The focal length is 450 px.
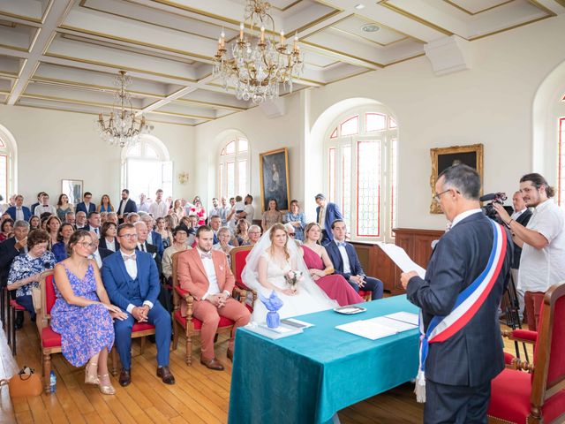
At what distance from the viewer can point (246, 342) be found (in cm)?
278

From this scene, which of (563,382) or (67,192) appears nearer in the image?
(563,382)

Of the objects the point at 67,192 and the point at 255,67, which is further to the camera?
the point at 67,192

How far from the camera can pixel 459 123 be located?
701cm

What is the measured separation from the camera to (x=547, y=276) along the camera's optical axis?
3875mm

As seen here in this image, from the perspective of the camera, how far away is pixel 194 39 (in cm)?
743

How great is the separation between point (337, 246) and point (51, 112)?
10.0 meters

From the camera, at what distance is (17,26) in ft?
23.4

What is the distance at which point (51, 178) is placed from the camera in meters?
12.3

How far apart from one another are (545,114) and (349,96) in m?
3.56

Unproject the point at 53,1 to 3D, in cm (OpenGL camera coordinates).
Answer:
(-284, 261, -555)

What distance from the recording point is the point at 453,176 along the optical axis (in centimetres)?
206

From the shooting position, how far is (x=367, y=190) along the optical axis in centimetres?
935

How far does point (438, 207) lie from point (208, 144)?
8345mm

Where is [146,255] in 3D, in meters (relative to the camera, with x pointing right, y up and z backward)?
(-1.38, -0.45, -4.57)

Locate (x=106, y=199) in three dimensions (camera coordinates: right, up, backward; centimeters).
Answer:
(-479, 35, -1220)

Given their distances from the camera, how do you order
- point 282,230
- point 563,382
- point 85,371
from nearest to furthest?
point 563,382 → point 85,371 → point 282,230

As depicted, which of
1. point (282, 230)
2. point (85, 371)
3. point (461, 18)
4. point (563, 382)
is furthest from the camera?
point (461, 18)

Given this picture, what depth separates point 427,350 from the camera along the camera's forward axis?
2127 millimetres

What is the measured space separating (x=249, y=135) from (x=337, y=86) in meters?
3.44

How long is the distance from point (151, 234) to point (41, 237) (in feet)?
6.56

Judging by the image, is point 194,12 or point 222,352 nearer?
point 222,352

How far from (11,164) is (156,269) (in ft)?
32.6
